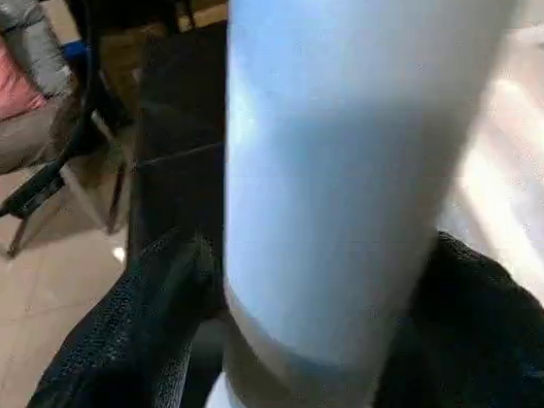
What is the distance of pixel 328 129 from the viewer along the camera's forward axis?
0.06 meters

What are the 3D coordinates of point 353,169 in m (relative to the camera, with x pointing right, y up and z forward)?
(0.012, 0.005, 0.059)

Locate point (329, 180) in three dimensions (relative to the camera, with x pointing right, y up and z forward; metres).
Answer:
(0.008, 0.003, 0.060)

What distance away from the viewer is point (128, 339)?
6.5cm

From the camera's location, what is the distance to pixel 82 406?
56 mm

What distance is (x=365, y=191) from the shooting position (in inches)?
2.37

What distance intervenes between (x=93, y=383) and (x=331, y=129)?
49mm

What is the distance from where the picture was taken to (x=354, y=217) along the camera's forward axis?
6.3cm

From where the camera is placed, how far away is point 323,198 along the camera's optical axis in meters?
0.06

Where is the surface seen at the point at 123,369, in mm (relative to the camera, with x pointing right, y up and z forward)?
(-22, -25, 61)

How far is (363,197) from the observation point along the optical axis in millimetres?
61

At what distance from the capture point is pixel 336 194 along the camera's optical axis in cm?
6.1

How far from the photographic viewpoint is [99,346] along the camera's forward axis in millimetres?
64
